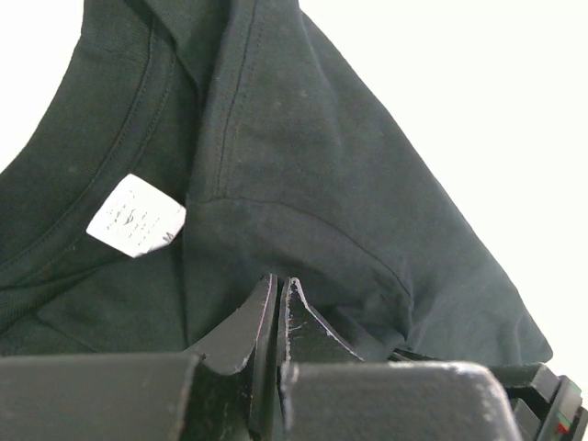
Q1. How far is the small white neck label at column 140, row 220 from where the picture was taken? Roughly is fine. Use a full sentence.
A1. From the lens, the small white neck label at column 140, row 220 is about 15 centimetres away.

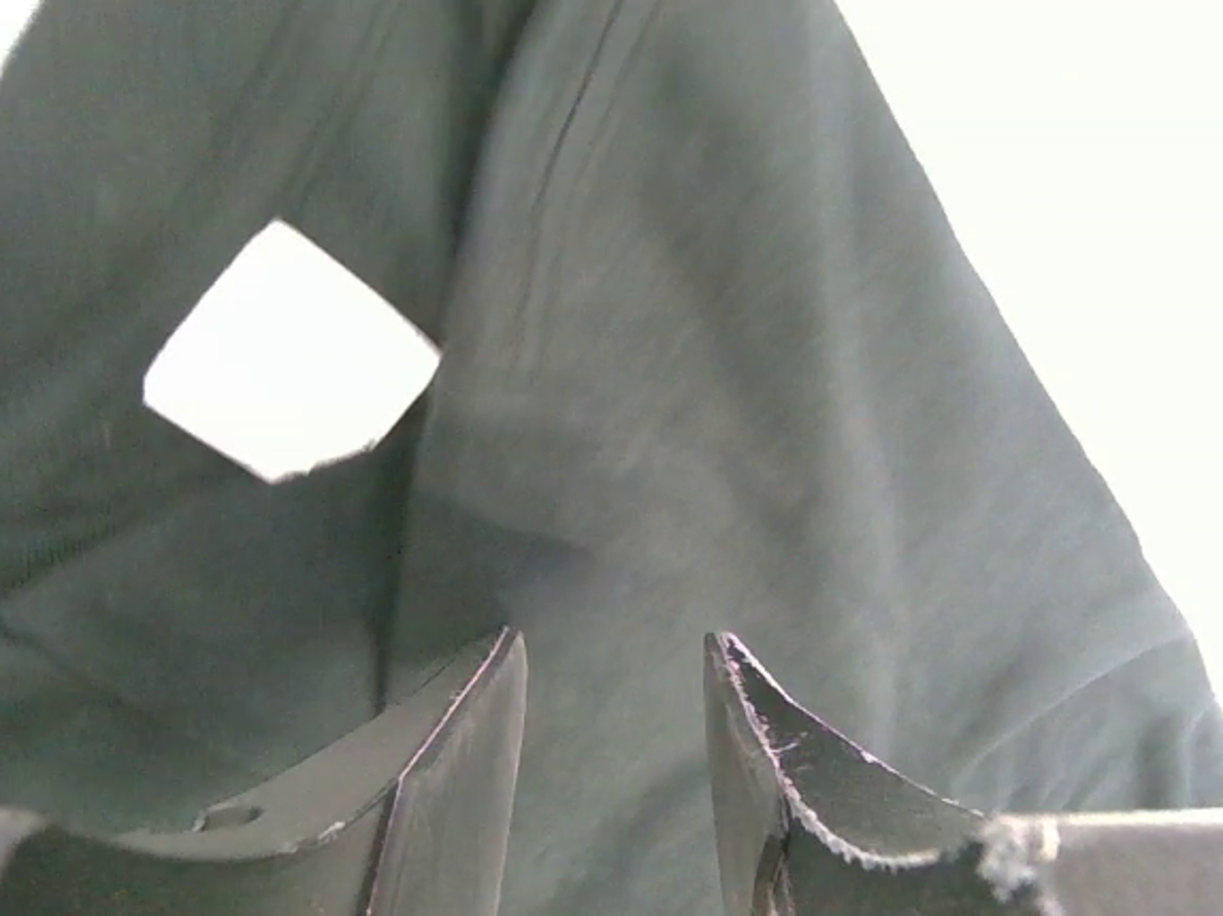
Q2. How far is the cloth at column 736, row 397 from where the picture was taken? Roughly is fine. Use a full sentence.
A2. From the lens, the cloth at column 736, row 397 is about 17 centimetres away.

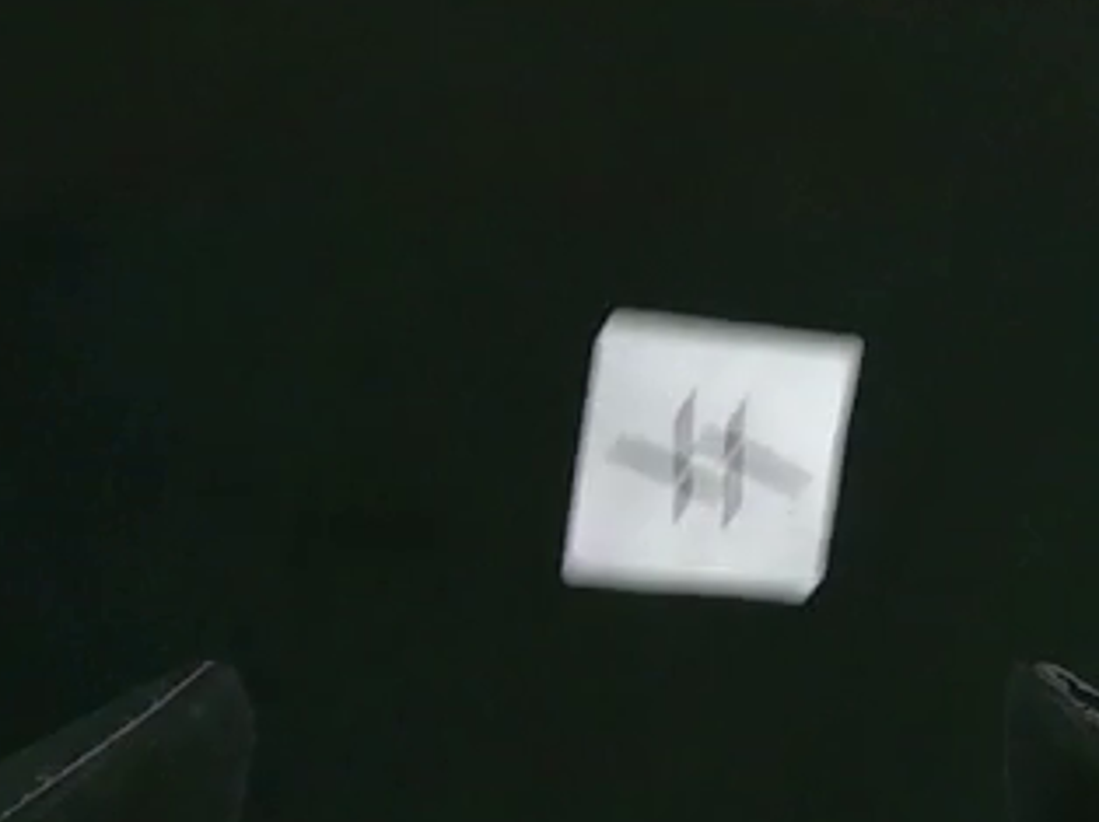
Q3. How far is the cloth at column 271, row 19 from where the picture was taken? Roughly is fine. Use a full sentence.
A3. From the lens, the cloth at column 271, row 19 is about 24 centimetres away.

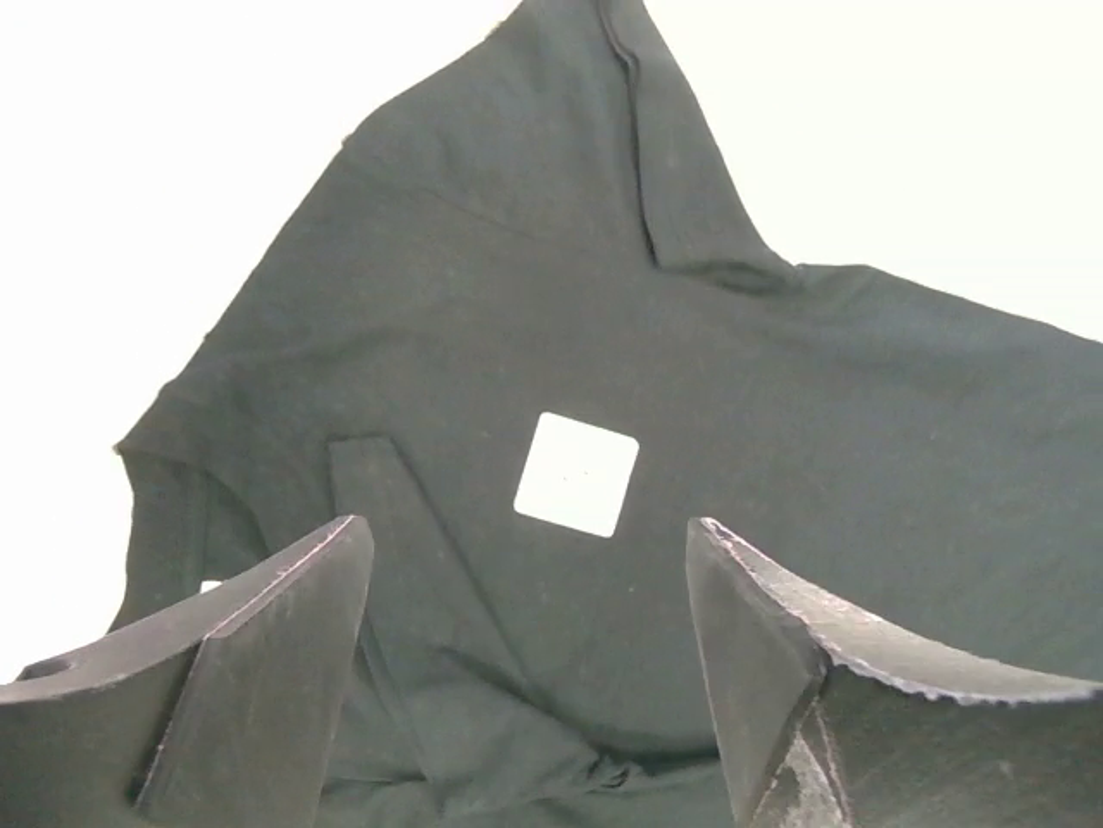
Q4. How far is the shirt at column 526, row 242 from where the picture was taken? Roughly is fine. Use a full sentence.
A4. From the lens, the shirt at column 526, row 242 is about 33 centimetres away.

